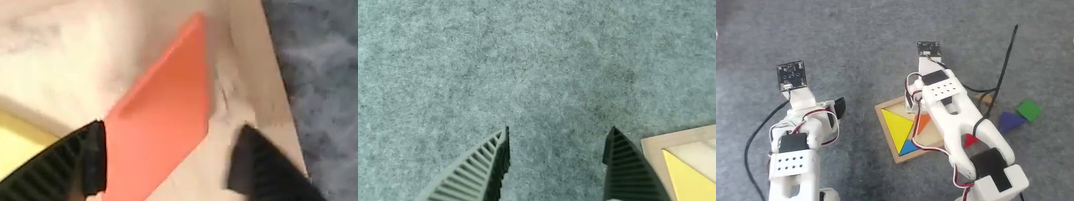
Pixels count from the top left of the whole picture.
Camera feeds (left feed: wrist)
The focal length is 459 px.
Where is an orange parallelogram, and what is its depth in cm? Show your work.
Location: (159, 120)
Opposite edges: (123, 96), (189, 153)
Size in pixels = sqrt((189 - 123)**2 + (153 - 96)**2) = 87 px
Physical size ~ 2.6 cm
Depth = focal length * physical size / size in pixels = 459 * 2.6 / 87 = 13.7 cm
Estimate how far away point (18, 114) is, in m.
0.14
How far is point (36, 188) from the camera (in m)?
0.10
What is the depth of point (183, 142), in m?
0.14
